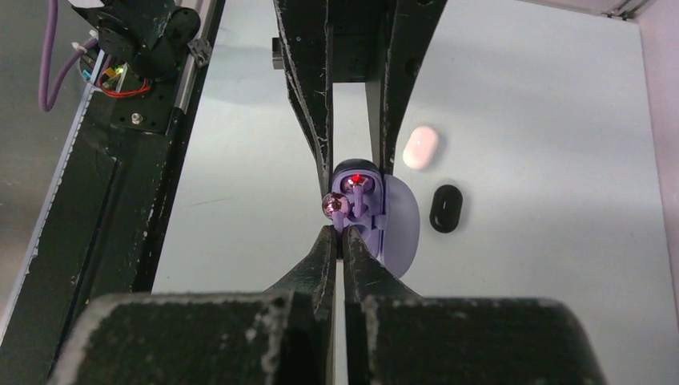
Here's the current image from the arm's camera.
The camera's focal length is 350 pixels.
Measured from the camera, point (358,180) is 17.6cm away.
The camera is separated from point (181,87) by 48.1cm.
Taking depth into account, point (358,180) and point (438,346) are 14.6cm apart.
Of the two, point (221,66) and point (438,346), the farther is point (221,66).
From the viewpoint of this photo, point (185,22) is 49.4cm away.
